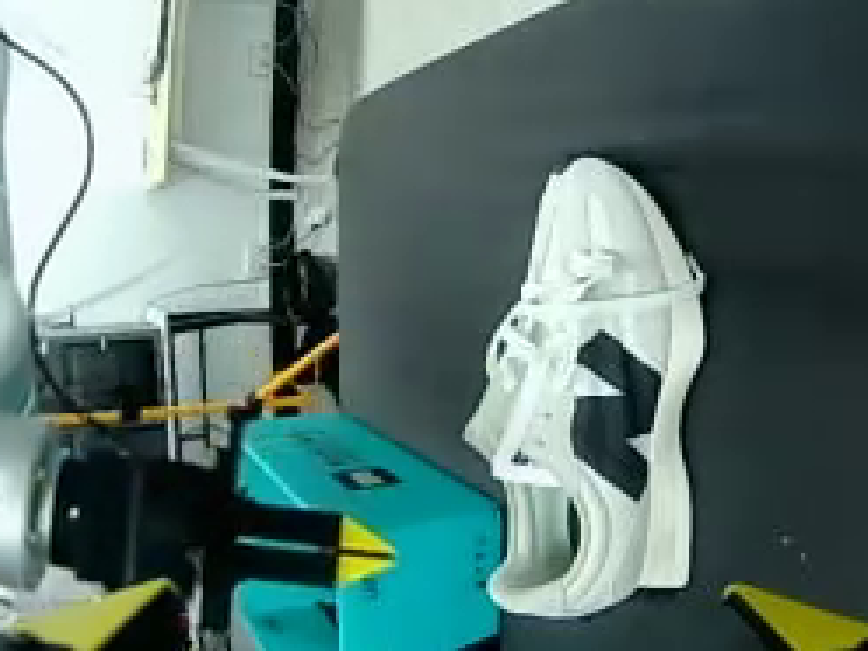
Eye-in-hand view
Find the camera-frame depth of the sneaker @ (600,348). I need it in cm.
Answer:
about 42.1 cm
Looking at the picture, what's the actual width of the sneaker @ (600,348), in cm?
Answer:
about 12.2 cm
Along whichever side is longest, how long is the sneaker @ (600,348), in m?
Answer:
about 0.277 m
